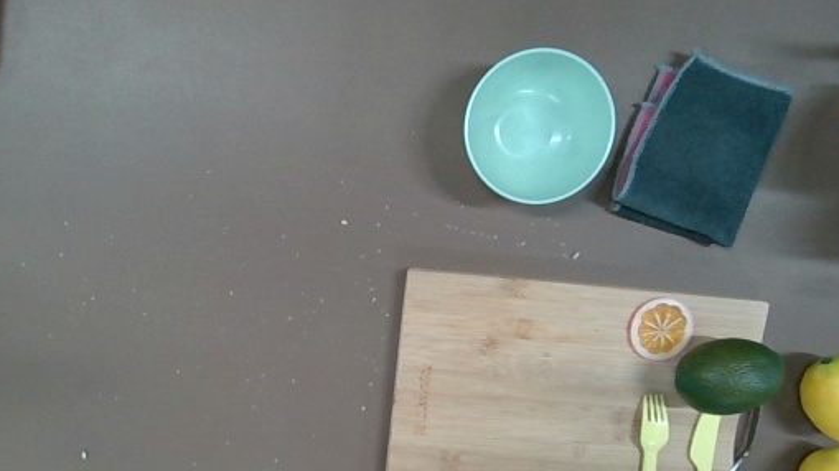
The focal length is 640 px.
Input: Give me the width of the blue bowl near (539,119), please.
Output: 4.6in
